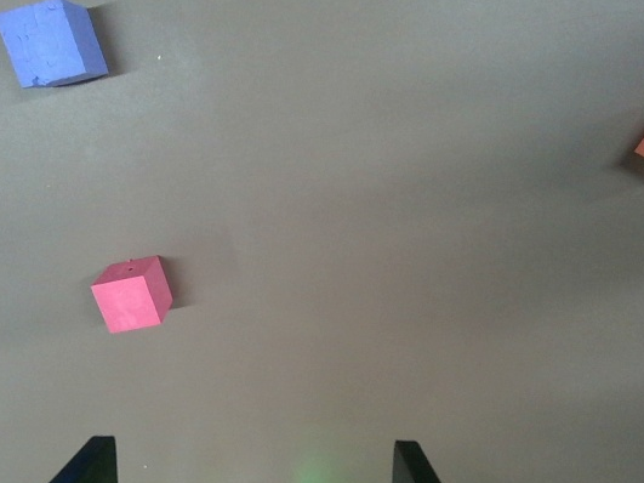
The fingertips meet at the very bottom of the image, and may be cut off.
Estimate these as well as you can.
Fingertips to the purple-blue cube at x=51, y=40, what's the distance? (Unit: millimeters) Answer: 409 millimeters
What side-to-side motion aligns the claw with the pinkish-red cube at x=131, y=290? (Unit: millimeters) Answer: 152 millimeters left
Advance the TCP 810 millimeters along its approach direction: would it remain short of the pinkish-red cube at x=131, y=290? Yes or no? Answer: no
